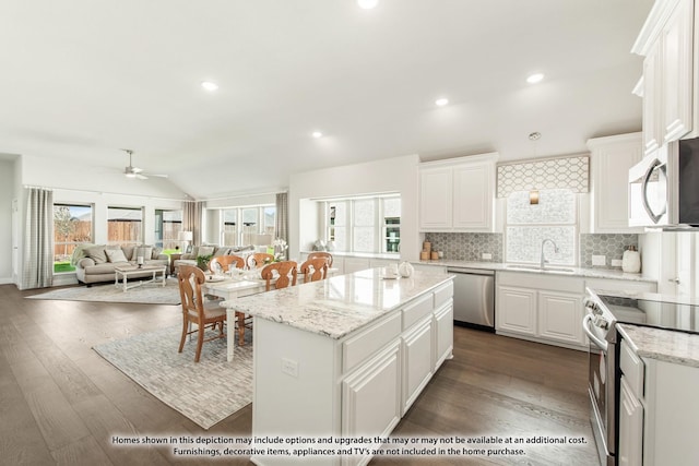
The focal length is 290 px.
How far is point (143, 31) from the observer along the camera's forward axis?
7.44 feet

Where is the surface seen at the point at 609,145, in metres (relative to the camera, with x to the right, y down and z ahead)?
(3.02, -1.01, 3.36)

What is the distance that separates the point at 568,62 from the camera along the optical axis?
267 centimetres

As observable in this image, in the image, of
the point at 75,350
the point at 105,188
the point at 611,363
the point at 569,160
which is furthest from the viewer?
the point at 105,188

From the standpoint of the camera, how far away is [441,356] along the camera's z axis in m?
2.81

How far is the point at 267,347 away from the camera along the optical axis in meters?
1.67

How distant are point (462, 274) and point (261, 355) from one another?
3233 millimetres

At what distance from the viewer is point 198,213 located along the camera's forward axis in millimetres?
9617

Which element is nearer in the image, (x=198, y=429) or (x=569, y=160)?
(x=198, y=429)

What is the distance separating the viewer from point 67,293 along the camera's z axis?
614 cm

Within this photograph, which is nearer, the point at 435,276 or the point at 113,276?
the point at 435,276

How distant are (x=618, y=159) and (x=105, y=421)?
545cm

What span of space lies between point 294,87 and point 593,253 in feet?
14.2

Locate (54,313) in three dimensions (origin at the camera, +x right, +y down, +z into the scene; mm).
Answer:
(-4790, 1310, 4691)

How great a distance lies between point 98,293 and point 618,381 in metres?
8.24

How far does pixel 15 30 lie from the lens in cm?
231

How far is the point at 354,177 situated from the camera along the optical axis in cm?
559

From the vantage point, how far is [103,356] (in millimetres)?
3119

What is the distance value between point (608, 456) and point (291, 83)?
12.2ft

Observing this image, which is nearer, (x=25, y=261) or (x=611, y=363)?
(x=611, y=363)

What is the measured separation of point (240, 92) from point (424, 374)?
11.4 feet

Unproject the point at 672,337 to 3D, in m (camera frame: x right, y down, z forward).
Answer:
(1.42, 0.46, 1.27)

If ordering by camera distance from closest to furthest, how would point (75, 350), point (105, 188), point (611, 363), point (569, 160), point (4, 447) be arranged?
point (611, 363) < point (4, 447) < point (75, 350) < point (569, 160) < point (105, 188)
